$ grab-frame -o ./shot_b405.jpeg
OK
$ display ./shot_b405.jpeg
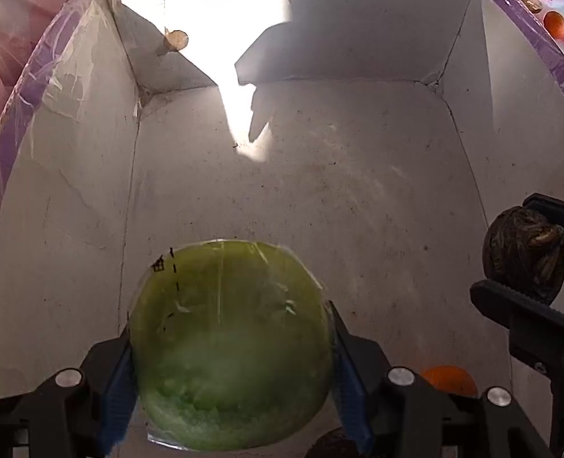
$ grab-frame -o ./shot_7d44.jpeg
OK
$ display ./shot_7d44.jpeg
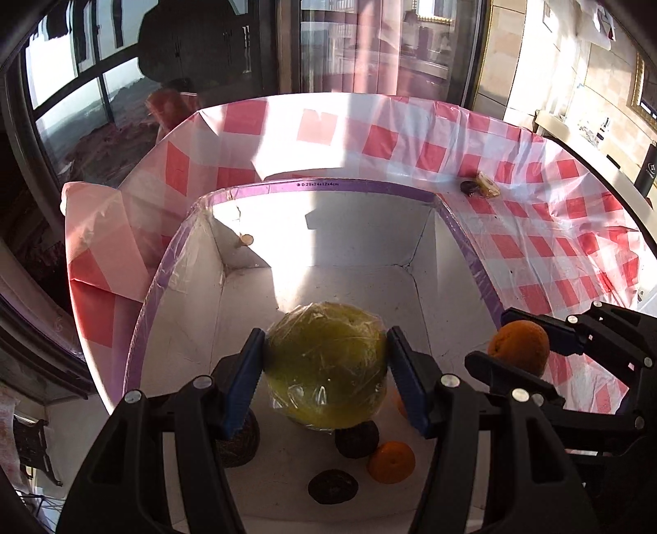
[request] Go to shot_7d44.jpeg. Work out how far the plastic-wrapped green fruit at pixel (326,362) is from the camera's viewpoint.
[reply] about 9.3 cm
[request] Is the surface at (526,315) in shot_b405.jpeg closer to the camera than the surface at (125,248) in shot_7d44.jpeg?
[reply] yes
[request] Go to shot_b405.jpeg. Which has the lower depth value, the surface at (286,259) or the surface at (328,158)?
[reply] the surface at (286,259)
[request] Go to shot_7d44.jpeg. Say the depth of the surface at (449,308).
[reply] about 22.8 cm
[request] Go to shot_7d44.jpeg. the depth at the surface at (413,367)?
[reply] about 8.5 cm
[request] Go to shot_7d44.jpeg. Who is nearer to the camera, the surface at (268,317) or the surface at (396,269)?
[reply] the surface at (268,317)
